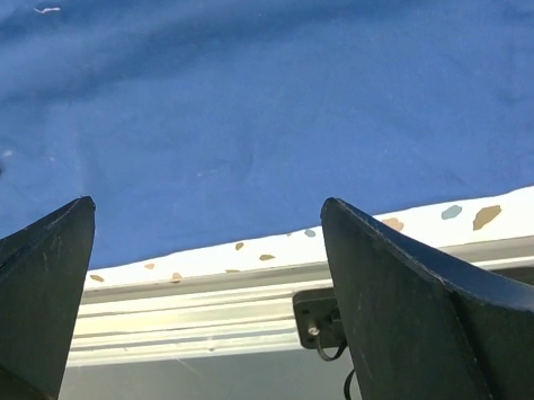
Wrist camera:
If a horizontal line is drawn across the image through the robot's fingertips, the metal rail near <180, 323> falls below it.
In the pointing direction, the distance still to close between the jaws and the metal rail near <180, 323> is 6.0 centimetres.
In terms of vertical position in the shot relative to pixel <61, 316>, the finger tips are further up.
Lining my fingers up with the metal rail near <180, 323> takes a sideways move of 2.7 centimetres to the left.
